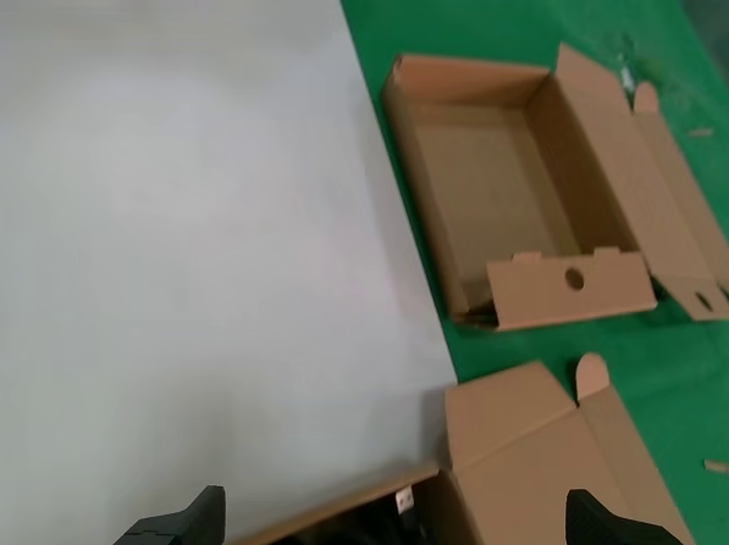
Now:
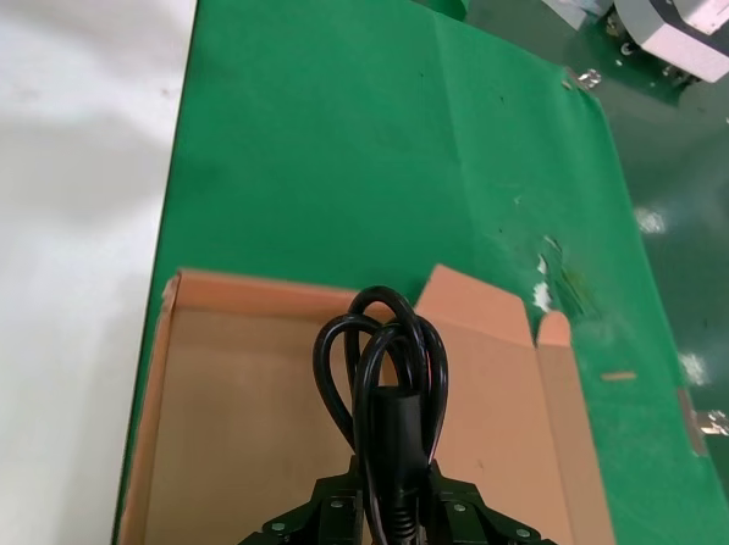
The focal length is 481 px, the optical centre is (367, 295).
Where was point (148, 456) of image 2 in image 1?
[418, 182]
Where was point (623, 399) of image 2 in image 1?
[707, 148]
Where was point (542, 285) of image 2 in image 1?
[625, 70]
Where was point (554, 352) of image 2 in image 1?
[649, 117]
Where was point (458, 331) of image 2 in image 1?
[586, 92]
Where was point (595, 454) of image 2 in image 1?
[696, 185]
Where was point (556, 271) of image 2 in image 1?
[632, 59]
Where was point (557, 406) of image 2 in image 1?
[661, 154]
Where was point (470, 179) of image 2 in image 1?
out of view
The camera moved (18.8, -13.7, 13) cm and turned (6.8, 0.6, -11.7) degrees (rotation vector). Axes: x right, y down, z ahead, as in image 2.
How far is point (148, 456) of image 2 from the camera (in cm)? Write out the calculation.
Same point in image 1: (418, 182)
Lens distortion: small
Without the rotation = (418, 182) rotated by (-6.8, -0.6, 11.7) degrees = (428, 252)
Disparity in x = 428 - 148 = 280 px
Pixels from centre = 428 - 367 = 61 px
Depth = (focal length · move right - pixels from centre · move ahead) / disparity = (481 · 18.8 - 61 · 13) / 280 = (9042.8 - 793) / 280 = 8249.8 / 280 = 29.5 cm
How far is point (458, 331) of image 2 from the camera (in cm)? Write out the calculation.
Same point in image 1: (586, 92)
Lens distortion: small
Without the rotation = (586, 92) rotated by (-6.8, -0.6, 11.7) degrees = (602, 202)
Disparity in x = 602 - 458 = 144 px
Pixels from centre = 602 - 367 = 235 px
Depth = (focal length · move right - pixels from centre · move ahead) / disparity = (481 · 18.8 - 235 · 13) / 144 = (9042.8 - 3055) / 144 = 5987.8 / 144 = 41.6 cm
